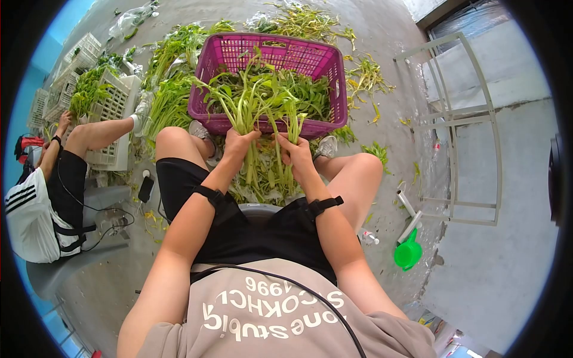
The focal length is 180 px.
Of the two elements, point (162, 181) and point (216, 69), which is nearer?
point (162, 181)

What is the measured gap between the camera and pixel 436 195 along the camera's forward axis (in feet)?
4.181

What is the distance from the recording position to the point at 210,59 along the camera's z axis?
655 mm

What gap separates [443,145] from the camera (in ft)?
4.230

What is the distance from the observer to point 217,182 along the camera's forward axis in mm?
394

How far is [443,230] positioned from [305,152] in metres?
1.807

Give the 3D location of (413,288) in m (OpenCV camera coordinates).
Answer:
(1.265, 1.064, 1.213)

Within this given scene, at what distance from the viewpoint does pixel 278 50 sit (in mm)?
723

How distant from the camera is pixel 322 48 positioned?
0.678 m

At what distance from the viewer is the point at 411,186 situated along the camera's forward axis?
118.1 cm

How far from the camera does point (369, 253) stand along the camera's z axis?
1122 millimetres

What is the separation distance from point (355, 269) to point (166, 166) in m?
0.492

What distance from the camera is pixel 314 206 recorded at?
43.3 centimetres

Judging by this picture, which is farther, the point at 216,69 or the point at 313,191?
the point at 216,69

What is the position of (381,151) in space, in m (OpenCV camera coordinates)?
(0.659, -0.194, 1.110)

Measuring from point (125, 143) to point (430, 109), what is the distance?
250.3 centimetres

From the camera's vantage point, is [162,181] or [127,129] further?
[127,129]

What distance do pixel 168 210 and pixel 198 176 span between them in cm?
12.6

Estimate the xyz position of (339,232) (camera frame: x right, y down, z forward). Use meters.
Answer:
(0.127, 0.122, 0.397)

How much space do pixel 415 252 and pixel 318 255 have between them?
42.65 inches

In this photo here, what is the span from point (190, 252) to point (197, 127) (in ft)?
2.412
